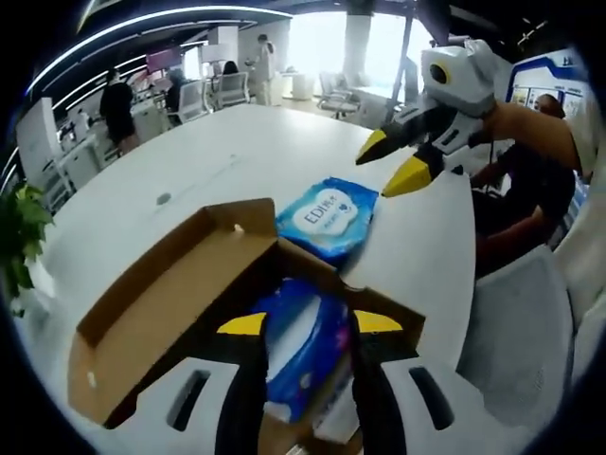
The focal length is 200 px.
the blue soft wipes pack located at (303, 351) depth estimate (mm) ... 139
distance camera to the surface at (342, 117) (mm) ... 2553
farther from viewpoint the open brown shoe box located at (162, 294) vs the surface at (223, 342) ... open brown shoe box located at (162, 294)
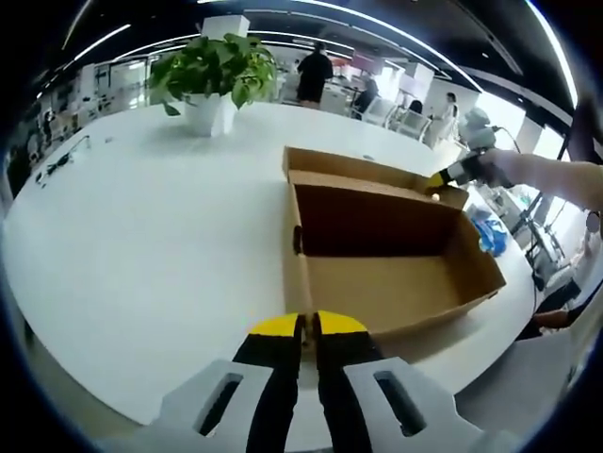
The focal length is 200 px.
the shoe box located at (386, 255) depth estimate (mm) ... 272
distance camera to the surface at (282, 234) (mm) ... 271
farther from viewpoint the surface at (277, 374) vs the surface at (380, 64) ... surface at (380, 64)
